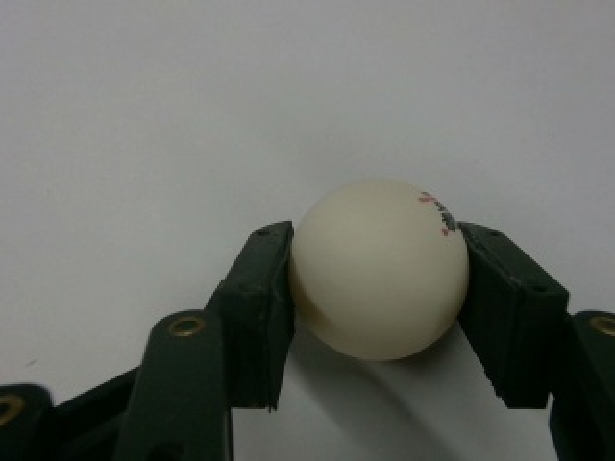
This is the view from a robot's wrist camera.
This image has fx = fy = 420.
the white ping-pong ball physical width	3.3 cm.
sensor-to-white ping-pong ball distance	6.9 cm.
